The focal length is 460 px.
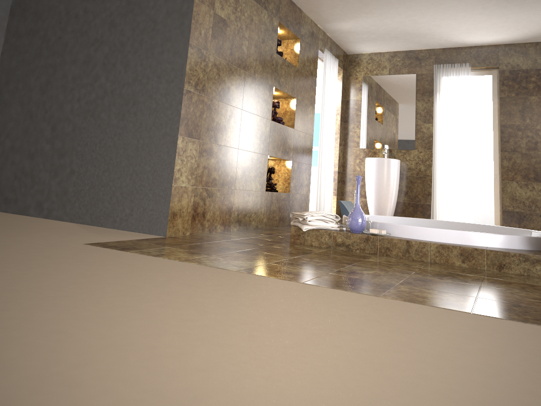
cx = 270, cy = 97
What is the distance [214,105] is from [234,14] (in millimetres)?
881

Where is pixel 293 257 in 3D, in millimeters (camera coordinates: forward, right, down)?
(2687, 135, 940)

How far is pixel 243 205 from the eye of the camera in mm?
4146

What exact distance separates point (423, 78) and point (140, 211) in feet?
14.8

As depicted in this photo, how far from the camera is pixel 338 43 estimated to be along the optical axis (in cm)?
652

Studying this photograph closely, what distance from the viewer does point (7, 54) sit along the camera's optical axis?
4.50m

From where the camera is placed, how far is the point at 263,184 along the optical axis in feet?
14.7

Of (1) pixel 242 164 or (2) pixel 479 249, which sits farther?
(1) pixel 242 164

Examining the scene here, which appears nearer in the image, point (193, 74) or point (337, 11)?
point (193, 74)

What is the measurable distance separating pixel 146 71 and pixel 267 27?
1.48 metres

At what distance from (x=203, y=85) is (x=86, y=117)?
1.05 meters

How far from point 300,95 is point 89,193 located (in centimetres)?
260

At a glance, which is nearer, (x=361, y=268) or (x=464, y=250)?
(x=361, y=268)

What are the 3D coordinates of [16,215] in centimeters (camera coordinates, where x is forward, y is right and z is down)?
(387, -215, 100)

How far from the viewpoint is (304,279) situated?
204 centimetres

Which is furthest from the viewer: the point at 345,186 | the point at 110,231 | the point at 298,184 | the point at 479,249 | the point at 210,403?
the point at 345,186

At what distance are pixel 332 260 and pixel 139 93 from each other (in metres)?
1.94

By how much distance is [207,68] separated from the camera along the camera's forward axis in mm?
3685

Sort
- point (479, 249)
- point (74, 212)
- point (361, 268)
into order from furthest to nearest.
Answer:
point (74, 212), point (479, 249), point (361, 268)

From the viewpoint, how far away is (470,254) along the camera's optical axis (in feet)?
9.43

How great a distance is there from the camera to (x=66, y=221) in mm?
3660

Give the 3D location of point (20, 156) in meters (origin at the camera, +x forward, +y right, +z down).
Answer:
(4.08, -2.23, 0.52)

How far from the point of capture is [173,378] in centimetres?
91
